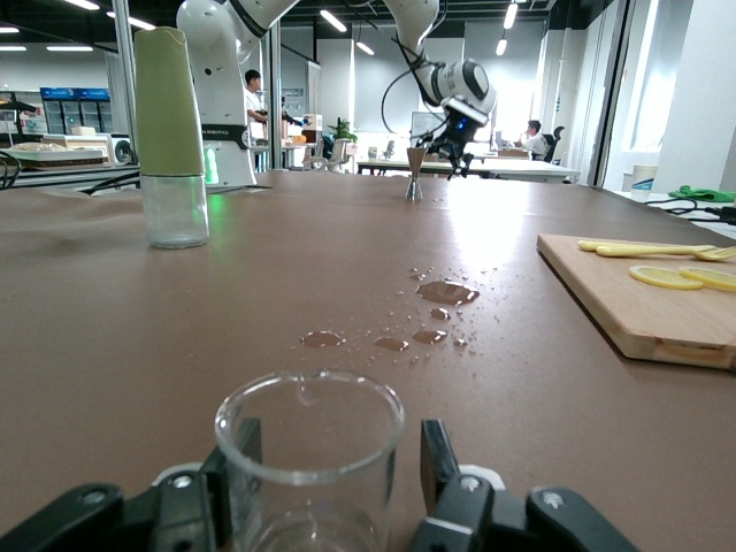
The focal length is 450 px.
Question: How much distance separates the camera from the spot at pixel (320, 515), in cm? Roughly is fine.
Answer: Roughly 12 centimetres.

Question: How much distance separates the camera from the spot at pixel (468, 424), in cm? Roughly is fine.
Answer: Roughly 21 centimetres.

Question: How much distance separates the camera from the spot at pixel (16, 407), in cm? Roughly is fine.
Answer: Roughly 21 centimetres.

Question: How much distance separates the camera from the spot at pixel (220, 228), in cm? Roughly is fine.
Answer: Roughly 64 centimetres.

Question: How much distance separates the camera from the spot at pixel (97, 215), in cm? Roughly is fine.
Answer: Roughly 68 centimetres.

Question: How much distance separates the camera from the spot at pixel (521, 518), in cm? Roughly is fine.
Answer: Roughly 11 centimetres.

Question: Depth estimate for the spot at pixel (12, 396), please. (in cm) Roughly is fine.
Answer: Roughly 22 centimetres.

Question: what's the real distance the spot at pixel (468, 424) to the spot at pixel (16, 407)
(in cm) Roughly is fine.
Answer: Roughly 22 centimetres.

